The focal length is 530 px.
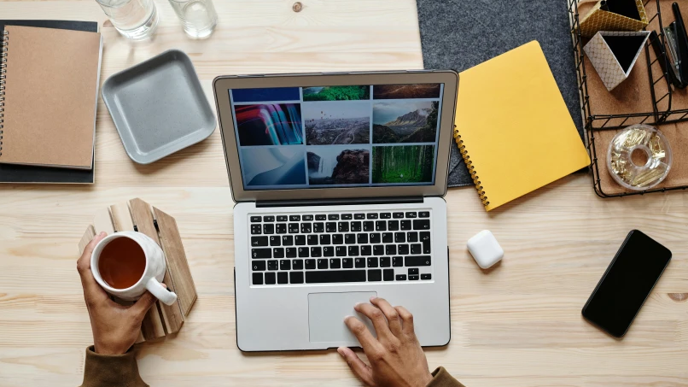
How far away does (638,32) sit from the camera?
33.0 inches

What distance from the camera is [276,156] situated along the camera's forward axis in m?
0.77

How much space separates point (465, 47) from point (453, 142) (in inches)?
6.6

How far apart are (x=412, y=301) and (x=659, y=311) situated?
398mm

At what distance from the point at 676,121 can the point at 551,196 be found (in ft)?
0.80

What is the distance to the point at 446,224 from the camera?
0.83 metres

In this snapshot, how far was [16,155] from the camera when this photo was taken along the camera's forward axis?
859 millimetres

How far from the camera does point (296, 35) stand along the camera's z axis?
3.00 ft

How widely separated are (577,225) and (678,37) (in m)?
0.36

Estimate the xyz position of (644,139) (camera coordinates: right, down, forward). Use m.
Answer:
(0.50, -0.09, 0.87)

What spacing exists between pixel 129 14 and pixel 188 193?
309mm

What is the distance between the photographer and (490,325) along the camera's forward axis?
0.84 metres

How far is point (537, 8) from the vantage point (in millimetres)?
919

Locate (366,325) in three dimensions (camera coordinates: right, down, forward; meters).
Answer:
(0.03, 0.20, 0.82)

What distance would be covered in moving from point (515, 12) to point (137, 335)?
0.81m

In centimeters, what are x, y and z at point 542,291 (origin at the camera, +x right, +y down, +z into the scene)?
(32, 16, 85)

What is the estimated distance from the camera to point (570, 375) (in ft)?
2.71

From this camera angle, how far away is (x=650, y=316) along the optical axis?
2.75ft
